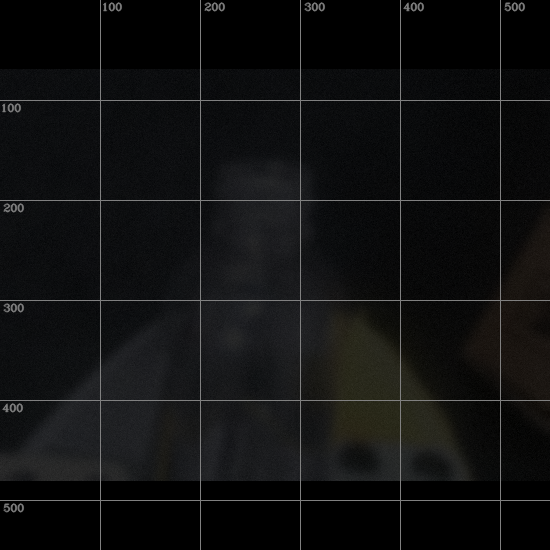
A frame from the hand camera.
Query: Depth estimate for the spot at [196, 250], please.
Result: approximately 15.4 centimetres
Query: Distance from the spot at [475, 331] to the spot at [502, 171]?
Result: approximately 5.8 centimetres
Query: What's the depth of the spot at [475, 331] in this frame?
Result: approximately 16.6 centimetres
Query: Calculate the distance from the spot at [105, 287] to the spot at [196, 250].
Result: approximately 3.5 centimetres
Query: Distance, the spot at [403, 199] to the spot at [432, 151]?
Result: approximately 1.9 centimetres
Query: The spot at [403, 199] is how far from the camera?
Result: approximately 15.5 centimetres
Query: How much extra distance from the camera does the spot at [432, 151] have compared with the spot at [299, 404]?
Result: approximately 5.7 centimetres
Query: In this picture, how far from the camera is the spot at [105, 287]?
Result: approximately 15.4 centimetres
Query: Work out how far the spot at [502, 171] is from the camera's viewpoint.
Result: approximately 15.6 centimetres
